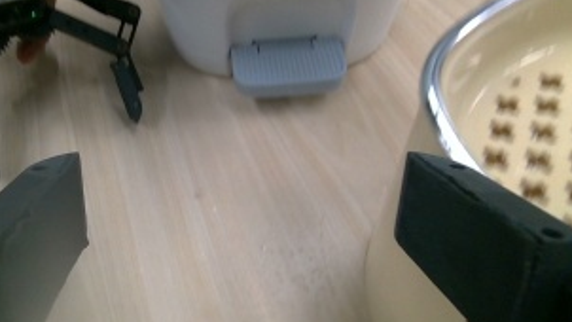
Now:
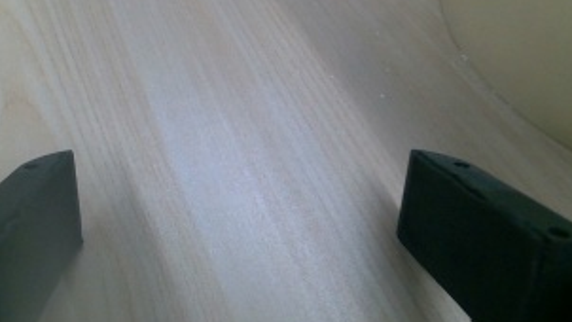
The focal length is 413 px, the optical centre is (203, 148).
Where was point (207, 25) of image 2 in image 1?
[202, 291]
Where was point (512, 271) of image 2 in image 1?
on the gripper
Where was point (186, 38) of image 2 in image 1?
[187, 302]
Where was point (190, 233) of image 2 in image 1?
out of view
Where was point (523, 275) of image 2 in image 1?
on the gripper
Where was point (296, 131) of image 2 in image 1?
out of view
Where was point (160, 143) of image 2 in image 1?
out of view
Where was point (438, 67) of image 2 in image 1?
out of view
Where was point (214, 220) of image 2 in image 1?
out of view
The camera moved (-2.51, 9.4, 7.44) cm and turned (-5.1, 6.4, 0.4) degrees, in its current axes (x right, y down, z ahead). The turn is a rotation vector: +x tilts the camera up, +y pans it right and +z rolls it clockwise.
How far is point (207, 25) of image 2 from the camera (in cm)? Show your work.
In image 1: (202, 291)
Lens distortion: small
Corrected for the turn = (202, 291) rotated by (5.1, -6.4, -0.4) degrees = (157, 252)
Disparity in y = 252 − 25 = 227 px
Pixels from centre = 252 − 148 = 104 px
Depth = (focal length × move down − pixels from centre × move ahead) / disparity = (413 × 9.4 − 104 × 7.44) / 227 = (3882.2 − 773.76) / 227 = 3108.44 / 227 = 13.7 cm
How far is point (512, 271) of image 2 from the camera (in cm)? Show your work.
In image 1: it moves with the camera, so can't triangulate
Depth ≈ 6.3 cm
